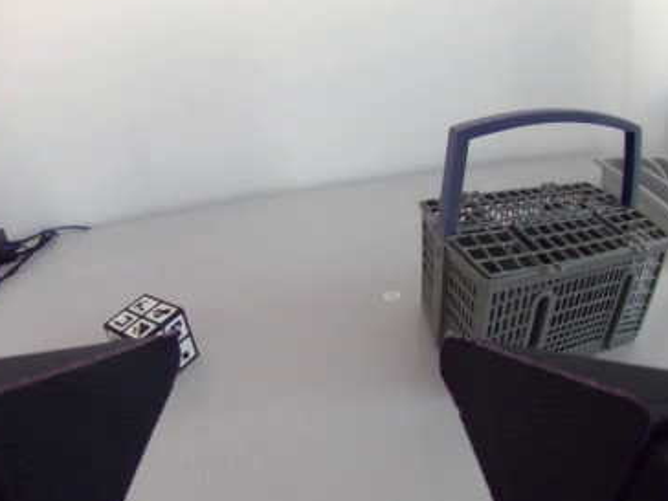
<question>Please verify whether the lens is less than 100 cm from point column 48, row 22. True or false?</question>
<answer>true</answer>
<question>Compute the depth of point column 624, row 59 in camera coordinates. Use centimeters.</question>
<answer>80.2 cm</answer>
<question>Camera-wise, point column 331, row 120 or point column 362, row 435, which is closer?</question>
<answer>point column 362, row 435</answer>
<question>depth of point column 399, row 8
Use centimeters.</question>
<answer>67.5 cm</answer>
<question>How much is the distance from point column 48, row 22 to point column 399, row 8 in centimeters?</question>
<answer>65.9 cm</answer>
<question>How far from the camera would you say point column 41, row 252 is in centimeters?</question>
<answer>65.8 cm</answer>
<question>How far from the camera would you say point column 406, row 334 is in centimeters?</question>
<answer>40.9 cm</answer>
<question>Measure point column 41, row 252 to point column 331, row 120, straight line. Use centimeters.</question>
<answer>61.8 cm</answer>
